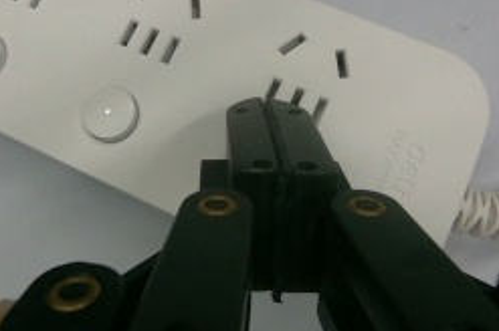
Guess how far the power strip is from the lens. A rough figure will do. -> 122 millimeters
How wide is the round button, so I know how far to open the claw? A rough figure will do. -> 15 millimeters
How far is the round button @ (110,112) to the power strip @ (108,29)? A rough figure will do. -> 25 millimeters
